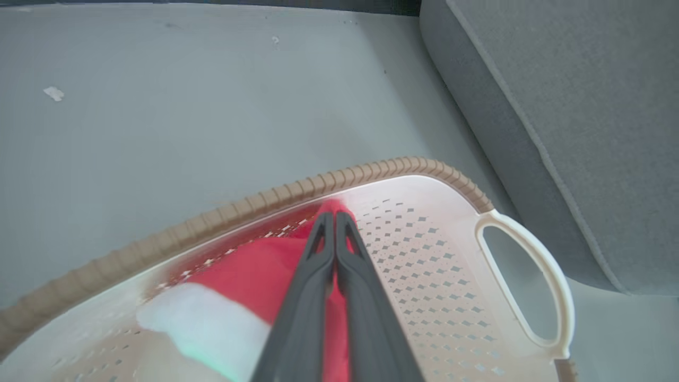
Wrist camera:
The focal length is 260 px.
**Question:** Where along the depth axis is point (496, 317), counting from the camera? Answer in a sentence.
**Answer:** Point (496, 317) lies at roughly 191 millimetres from the camera.

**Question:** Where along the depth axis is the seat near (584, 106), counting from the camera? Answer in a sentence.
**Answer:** The seat near (584, 106) lies at roughly 275 millimetres from the camera.

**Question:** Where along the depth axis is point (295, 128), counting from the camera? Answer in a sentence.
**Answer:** Point (295, 128) lies at roughly 303 millimetres from the camera.

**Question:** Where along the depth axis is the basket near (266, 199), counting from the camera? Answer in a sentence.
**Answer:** The basket near (266, 199) lies at roughly 110 millimetres from the camera.

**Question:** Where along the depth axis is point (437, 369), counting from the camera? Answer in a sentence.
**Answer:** Point (437, 369) lies at roughly 224 millimetres from the camera.

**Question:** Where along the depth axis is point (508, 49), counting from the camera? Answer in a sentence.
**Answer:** Point (508, 49) lies at roughly 315 millimetres from the camera.

